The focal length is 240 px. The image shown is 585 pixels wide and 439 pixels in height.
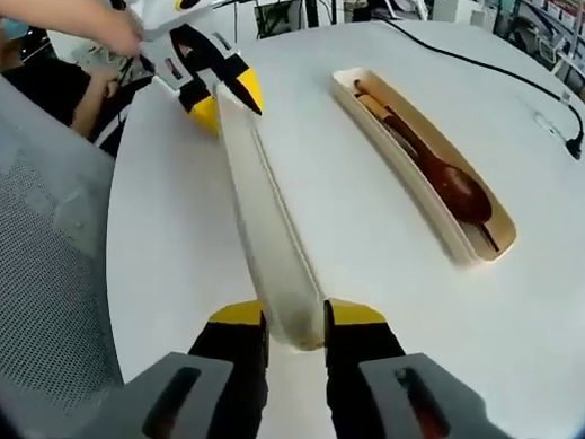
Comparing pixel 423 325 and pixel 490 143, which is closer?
pixel 423 325

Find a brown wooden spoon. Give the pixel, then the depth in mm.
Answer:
(458,191), 143 mm

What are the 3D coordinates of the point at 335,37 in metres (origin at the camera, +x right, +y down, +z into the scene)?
(0.085, -0.350, 0.358)

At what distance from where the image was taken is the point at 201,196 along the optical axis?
0.196 m

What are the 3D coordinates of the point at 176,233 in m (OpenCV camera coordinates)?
(-0.096, 0.013, 0.181)

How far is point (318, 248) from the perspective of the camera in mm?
162

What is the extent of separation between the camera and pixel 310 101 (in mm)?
246

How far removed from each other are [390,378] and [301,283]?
0.086 m

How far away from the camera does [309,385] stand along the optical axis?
0.388 ft

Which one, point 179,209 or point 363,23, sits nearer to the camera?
point 179,209

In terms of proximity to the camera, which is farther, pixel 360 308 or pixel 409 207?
pixel 409 207

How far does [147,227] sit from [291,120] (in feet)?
0.584

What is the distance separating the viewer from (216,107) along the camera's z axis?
19.6 cm

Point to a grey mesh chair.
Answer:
(20, 270)

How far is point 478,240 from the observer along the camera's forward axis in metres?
0.139

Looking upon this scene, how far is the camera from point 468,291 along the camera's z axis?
0.129 meters

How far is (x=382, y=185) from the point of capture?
180 mm

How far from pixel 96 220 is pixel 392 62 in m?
0.506

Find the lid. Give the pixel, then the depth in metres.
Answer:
(268, 207), 0.161 metres

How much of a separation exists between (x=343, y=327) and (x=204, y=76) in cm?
40.4
